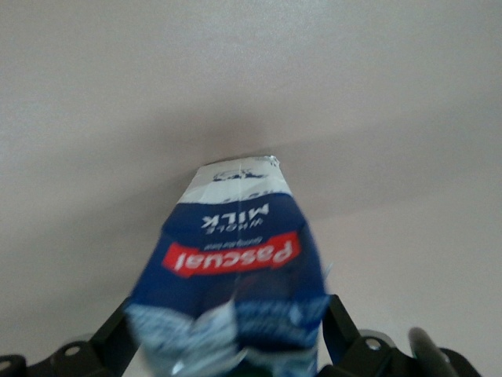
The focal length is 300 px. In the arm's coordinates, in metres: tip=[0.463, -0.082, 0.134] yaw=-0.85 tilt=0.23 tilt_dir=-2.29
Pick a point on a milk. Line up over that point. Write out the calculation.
Milk: at (234, 267)
Where the gripper would land: (235, 205)
Gap right in the image ≈ 0.003 m
Gap up in the image ≈ 0.047 m (measured parallel to the ground, though from here the point appears below the landing spot)
Image right, in the arm's axes = (cos(yaw), sin(yaw)) = (cos(-0.85), sin(-0.85)) = (0.660, -0.751)
Image up, in the arm's axes = (-sin(yaw), cos(yaw)) = (0.751, 0.660)
Move = gap right × image right + gap up × image up = 0.003 × (0.660, -0.751) + 0.047 × (0.751, 0.660) = (0.037, 0.029) m
Goal = tip + move = (0.463, -0.082) + (0.037, 0.029) = (0.500, -0.053) m
Distance to move = √(0.037² + 0.029²) = 0.047 m
Lined up before the move (within 0.02 m)? 0.047 ≥ 0.02, so no
